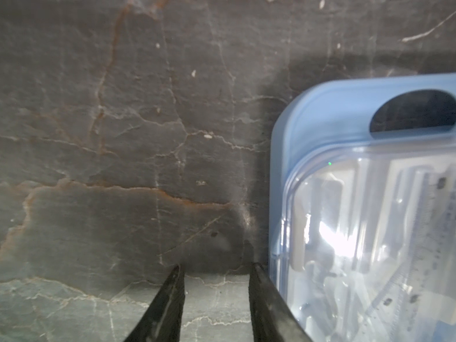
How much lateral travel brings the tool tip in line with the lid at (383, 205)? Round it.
That's 7 centimeters right.
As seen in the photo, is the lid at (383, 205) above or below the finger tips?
The lid at (383, 205) appears above the finger tips in the photo.
